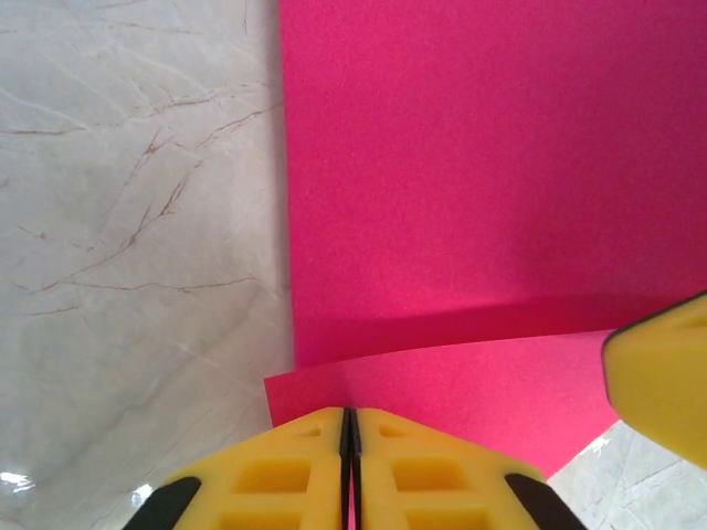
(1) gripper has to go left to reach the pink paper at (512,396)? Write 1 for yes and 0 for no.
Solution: 0
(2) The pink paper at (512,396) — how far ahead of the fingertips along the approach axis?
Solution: 2.4 centimeters
